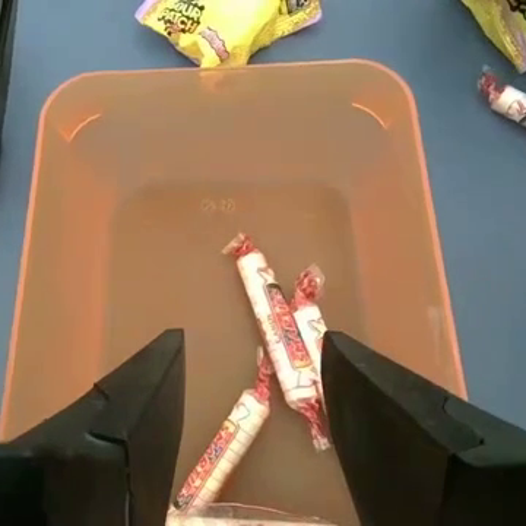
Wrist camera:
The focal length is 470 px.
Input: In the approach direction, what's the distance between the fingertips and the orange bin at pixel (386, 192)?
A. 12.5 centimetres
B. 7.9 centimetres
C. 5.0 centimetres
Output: B. 7.9 centimetres
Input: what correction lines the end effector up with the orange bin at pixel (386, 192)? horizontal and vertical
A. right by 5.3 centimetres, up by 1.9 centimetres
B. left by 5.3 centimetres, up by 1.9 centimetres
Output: A. right by 5.3 centimetres, up by 1.9 centimetres
